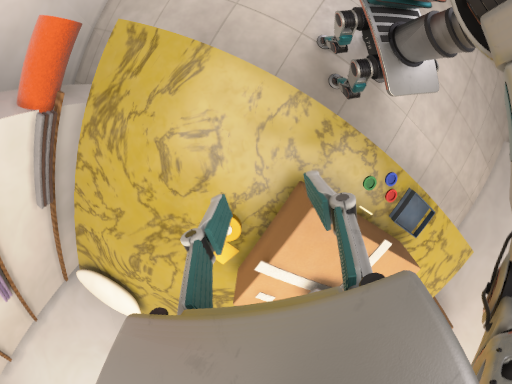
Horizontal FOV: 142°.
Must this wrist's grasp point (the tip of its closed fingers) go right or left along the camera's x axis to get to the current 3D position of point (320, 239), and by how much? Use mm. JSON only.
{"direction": "right", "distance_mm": 134}

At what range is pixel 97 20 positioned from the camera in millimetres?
852

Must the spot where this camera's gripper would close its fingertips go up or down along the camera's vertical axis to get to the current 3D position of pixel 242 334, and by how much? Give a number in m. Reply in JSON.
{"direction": "down", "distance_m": 0.026}

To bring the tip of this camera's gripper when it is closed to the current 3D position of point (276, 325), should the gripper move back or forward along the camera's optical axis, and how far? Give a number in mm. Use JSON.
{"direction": "back", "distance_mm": 129}

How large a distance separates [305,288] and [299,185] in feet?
0.905

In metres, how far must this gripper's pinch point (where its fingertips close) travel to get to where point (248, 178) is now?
0.386

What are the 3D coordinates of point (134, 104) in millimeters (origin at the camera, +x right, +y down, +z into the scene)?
(-340, -245, 474)

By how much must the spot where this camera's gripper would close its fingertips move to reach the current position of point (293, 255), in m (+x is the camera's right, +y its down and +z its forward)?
(0.077, 0.136, 0.284)

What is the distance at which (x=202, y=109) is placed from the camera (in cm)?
48.3

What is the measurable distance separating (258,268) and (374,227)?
38.3 centimetres

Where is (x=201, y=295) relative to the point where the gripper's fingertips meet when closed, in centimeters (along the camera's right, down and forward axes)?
(-3.6, 4.2, -8.1)

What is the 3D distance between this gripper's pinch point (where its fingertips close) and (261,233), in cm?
46.8

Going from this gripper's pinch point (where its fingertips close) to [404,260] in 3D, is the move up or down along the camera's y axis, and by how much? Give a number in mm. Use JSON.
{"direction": "down", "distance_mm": 187}

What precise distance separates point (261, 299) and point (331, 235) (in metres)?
0.268

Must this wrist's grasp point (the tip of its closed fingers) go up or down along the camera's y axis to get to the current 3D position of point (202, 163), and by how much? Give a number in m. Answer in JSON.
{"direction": "up", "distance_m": 0.086}

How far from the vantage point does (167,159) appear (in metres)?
0.539

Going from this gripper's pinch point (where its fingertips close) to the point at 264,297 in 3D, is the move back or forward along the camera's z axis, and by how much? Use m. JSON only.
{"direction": "forward", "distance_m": 0.344}

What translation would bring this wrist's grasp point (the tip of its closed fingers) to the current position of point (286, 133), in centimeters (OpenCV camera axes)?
(6.7, -15.7, 33.0)

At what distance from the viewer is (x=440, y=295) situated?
4.362ft

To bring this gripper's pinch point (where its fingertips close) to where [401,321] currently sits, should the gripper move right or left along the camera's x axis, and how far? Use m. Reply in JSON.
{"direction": "right", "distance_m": 0.023}
